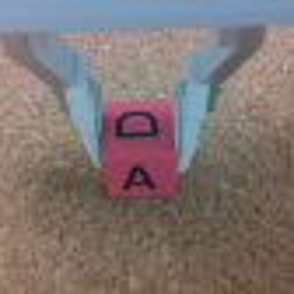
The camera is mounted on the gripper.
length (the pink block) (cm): 4.7
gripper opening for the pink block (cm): 3.3
